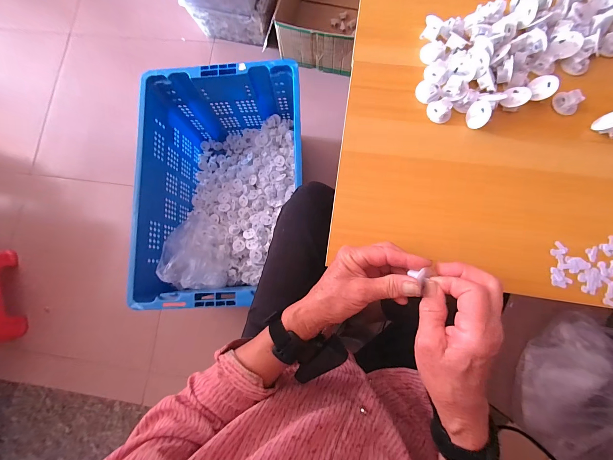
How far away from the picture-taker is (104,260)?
1427 millimetres

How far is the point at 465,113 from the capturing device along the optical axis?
36.6cm

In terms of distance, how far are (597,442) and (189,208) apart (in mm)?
1242

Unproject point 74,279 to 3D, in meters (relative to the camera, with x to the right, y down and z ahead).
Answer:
(-1.036, 0.221, 1.206)

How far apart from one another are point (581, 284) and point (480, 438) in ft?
0.77

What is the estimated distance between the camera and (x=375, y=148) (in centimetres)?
37.7

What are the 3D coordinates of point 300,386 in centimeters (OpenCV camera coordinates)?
(-0.8, 20.8, 35.8)

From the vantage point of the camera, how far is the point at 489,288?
0.25 meters

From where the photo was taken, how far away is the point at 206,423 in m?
0.30

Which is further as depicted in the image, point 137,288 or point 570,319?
point 570,319

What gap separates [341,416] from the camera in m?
0.32

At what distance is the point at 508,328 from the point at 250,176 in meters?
0.94

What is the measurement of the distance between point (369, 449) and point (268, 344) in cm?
16.5

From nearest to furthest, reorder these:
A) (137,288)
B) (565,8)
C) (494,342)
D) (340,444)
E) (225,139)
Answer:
(494,342) → (340,444) → (565,8) → (137,288) → (225,139)

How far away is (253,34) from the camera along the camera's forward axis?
963 millimetres

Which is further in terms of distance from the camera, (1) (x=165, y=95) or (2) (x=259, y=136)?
(2) (x=259, y=136)

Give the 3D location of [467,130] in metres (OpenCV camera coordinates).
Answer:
(0.218, -0.135, 0.366)

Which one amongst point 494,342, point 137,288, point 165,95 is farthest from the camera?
point 165,95

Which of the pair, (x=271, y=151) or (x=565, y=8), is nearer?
(x=565, y=8)

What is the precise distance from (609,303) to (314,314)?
1.166 ft

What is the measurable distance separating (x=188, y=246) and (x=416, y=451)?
601 millimetres

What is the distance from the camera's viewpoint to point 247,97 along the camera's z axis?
0.75m

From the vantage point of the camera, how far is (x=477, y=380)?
229 mm
